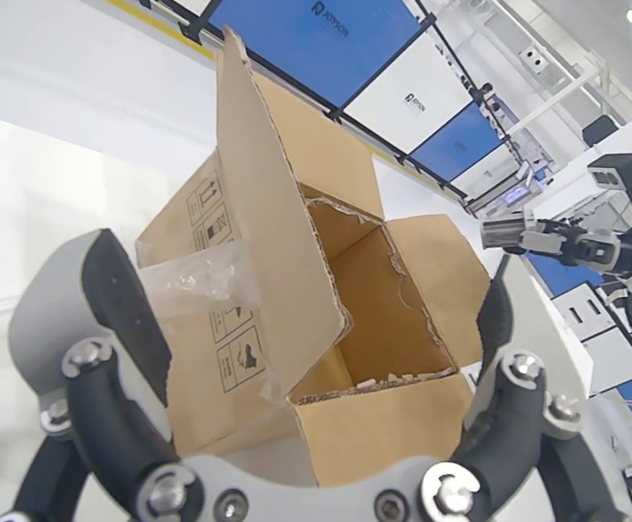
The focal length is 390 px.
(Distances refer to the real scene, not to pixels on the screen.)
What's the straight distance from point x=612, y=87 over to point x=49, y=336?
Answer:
6.86m
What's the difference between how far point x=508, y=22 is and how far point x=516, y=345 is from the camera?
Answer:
5.37m
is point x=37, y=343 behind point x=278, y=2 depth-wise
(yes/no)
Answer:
no
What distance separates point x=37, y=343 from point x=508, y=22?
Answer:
7.11m
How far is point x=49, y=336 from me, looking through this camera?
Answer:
0.08m
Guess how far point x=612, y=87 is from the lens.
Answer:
5.01m
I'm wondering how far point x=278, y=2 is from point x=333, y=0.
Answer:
0.36m
